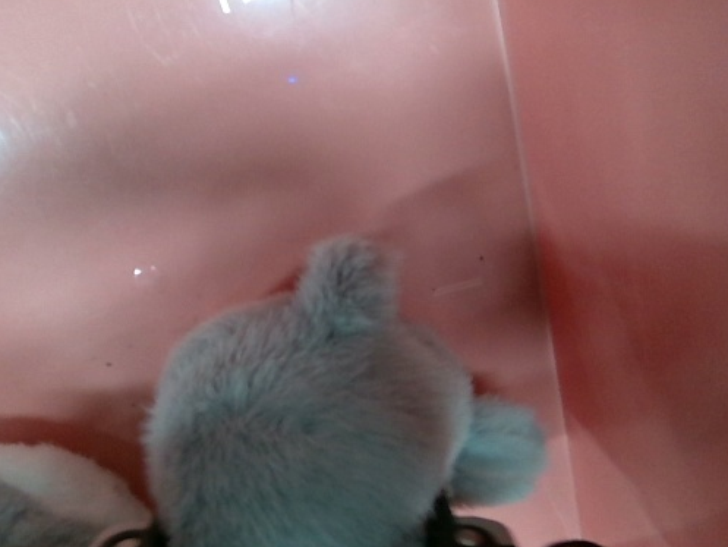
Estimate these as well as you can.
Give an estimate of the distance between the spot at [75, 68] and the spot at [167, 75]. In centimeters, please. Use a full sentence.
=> The estimated distance from the spot at [167, 75] to the spot at [75, 68] is 2.3 centimeters.
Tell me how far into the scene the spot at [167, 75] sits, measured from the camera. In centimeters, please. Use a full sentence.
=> The camera sees the spot at [167, 75] at a depth of 14.1 centimeters.
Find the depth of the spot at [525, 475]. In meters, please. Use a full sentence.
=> Relative to the camera, the spot at [525, 475] sits at a depth of 0.158 meters.
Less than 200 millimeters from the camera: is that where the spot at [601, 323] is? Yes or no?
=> yes
